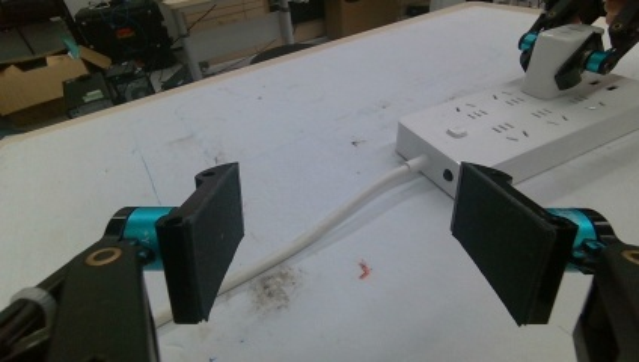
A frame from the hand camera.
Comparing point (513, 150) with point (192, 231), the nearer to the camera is point (192, 231).
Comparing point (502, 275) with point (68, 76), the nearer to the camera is point (502, 275).
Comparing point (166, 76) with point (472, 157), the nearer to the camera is point (472, 157).
